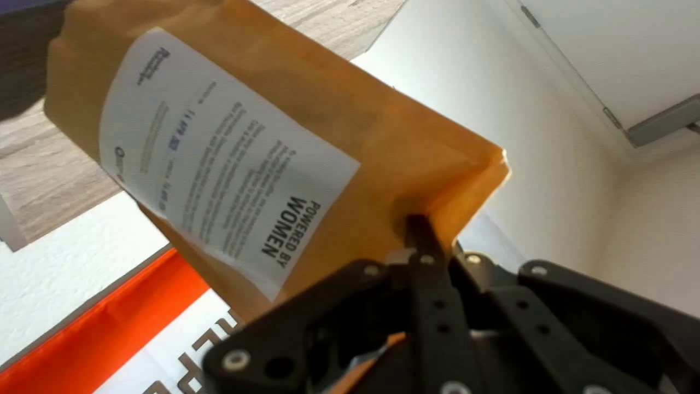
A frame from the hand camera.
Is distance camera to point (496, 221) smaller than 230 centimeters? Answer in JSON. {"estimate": true}
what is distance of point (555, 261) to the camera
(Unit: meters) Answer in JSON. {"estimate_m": 1.446}
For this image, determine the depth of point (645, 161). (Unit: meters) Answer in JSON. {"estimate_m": 1.973}
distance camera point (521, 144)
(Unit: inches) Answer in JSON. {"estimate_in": 67.1}
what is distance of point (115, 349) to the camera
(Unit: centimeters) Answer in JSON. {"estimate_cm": 68.3}
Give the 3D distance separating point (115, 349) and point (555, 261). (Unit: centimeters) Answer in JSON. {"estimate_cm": 136.7}
